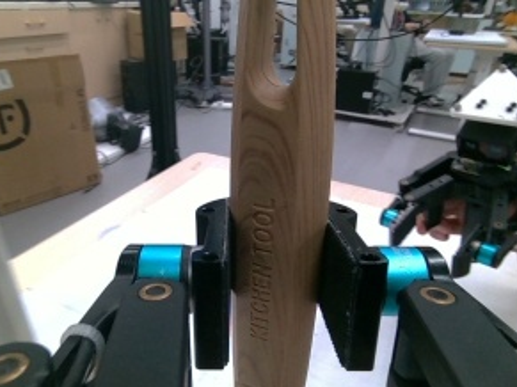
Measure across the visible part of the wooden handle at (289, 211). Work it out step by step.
Physical size ≈ 2.2 cm
Edges: (231, 209), (325, 213)
Size in pixels = √((325 - 231)² + (213 - 209)²) = 94 px
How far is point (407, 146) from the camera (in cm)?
281.4
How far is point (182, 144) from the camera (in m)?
2.669
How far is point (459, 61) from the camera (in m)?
4.149
